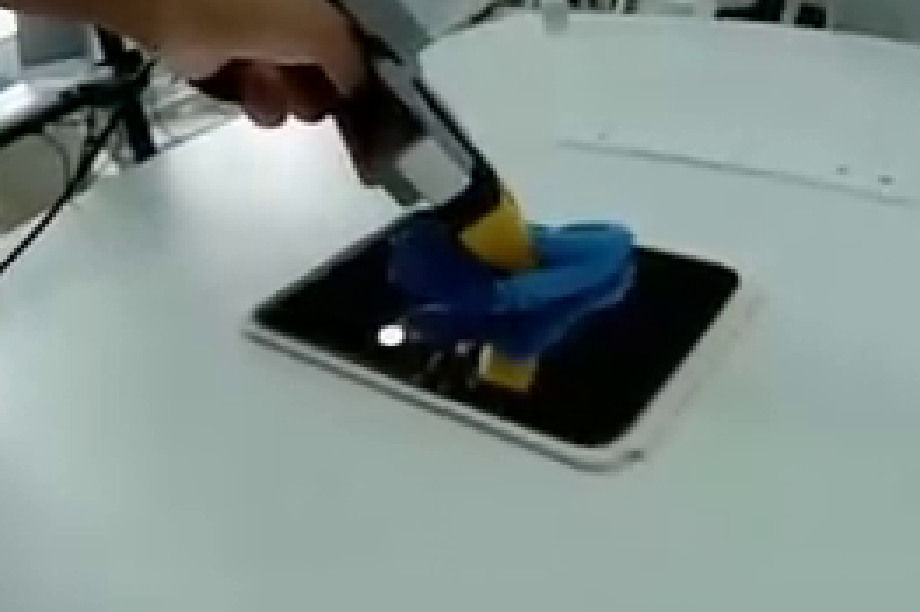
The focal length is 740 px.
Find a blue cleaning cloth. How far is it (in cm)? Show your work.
Pixel: (515, 312)
Edge pixels: (400, 290), (623, 294)
Span in the image = √((623 − 400)² + (294 − 290)²) = 223 px
True span ≈ 11.0 cm
Distance = focal length × true span / span in the image = 740 × 11.0 / 223 = 36.5 cm
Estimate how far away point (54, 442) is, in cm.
35.2
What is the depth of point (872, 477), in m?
0.234
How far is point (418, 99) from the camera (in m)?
0.309
